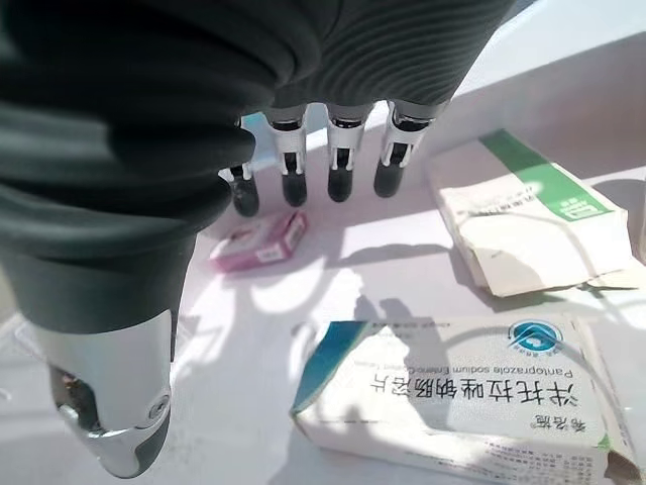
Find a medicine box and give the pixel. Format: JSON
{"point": [464, 389]}
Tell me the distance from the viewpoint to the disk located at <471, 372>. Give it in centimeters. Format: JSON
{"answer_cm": null}
